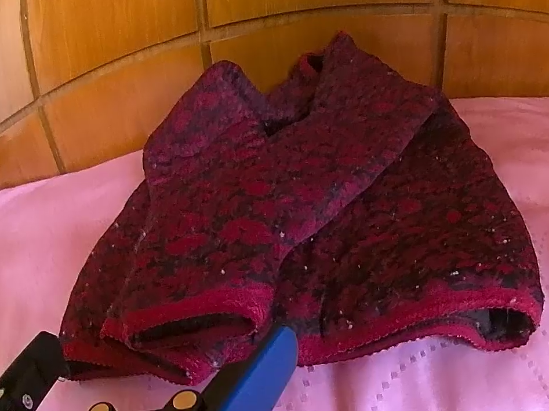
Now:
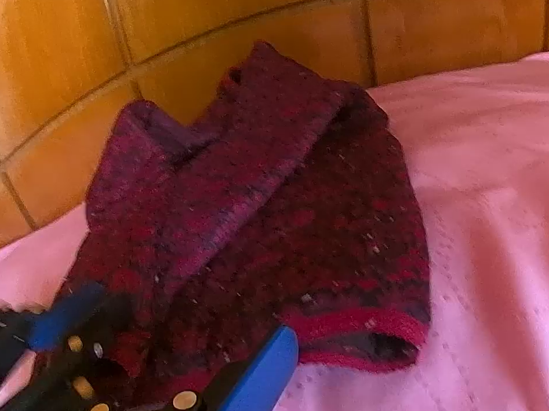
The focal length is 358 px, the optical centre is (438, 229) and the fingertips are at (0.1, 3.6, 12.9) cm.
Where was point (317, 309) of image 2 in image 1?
[462, 285]
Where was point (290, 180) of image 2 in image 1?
[389, 170]
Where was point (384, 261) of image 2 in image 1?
[513, 252]
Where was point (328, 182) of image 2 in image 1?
[430, 179]
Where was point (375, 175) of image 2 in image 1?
[479, 180]
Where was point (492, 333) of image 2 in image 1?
out of view
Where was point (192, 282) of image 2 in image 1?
[298, 250]
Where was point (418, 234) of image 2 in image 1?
[527, 236]
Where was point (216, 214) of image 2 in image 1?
[327, 187]
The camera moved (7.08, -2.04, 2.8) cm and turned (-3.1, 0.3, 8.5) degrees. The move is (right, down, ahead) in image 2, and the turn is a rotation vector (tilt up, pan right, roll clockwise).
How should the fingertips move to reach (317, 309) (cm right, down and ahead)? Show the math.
In image 1: (462, 285)
Lens distortion: small
Without the rotation = (462, 285) rotated by (3.1, -0.3, -8.5) degrees = (466, 261)
Shift in x = 466 - 317 = 149 px
Pixels from centre = 466 - 438 = 28 px
Depth = (focal length × move right - pixels from centre × move ahead) / shift = (358 × 7.08 - 28 × 2.8) / 149 = (2534.64 - 78.4) / 149 = 2456.24 / 149 = 16.5 cm
Right of the camera ≈ -5.9 cm
Down from the camera ≈ 3.9 cm
From the fingertips = (right, down, depth) - fingertips = (-5.9, 3.9, 16.5) - (0.1, 3.6, 12.9) = (-6.0, 0.3, 3.6) cm
Is that point where the fingertips would close? no
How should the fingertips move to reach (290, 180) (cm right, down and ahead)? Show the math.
In image 1: (389, 170)
Lens distortion: too large to triangulate
Estimated depth ≈ 27.5 cm
Right of the camera ≈ -12.2 cm
Down from the camera ≈ -4.0 cm
From the fingertips = (right, down, depth) - fingertips = (-12.2, -4.0, 27.5) - (0.1, 3.6, 12.9) = (-12.3, -7.6, 14.6) cm
Is that point where the fingertips would close? no
